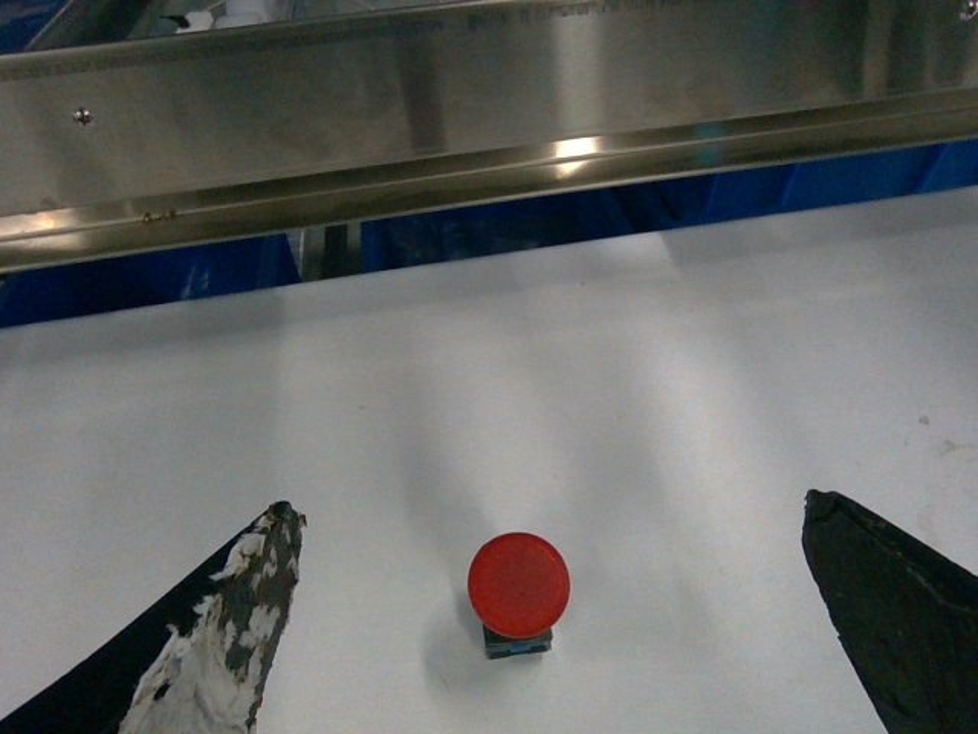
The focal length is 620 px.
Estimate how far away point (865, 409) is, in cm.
35.0
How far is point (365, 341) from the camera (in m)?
0.386
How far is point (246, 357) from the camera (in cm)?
38.3
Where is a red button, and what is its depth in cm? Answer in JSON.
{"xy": [517, 586], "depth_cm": 22.6}
